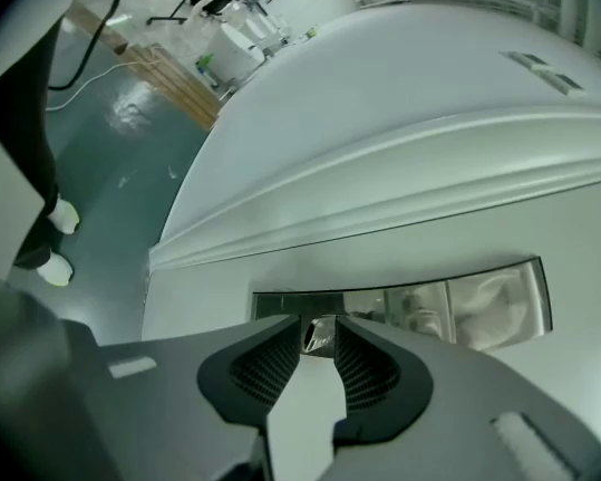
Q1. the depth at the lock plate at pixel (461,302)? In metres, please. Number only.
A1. 0.092

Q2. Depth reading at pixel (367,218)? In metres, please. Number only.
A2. 0.168

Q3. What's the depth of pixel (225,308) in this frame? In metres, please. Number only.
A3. 0.257

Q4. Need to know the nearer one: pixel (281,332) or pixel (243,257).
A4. pixel (281,332)

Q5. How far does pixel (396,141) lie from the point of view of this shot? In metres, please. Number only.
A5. 0.154

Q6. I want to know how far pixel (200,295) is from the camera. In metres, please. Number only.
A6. 0.322

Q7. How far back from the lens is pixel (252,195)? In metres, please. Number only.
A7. 0.277

